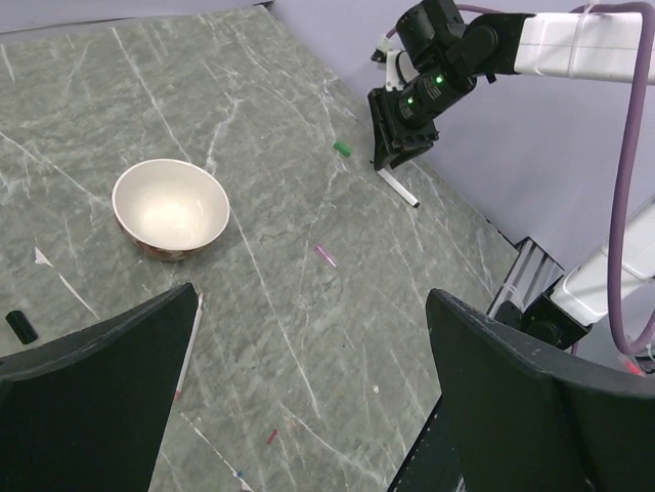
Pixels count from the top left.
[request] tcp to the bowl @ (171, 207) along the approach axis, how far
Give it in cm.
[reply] About 24.5 cm
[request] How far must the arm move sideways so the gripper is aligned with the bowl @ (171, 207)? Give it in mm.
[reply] 175 mm left
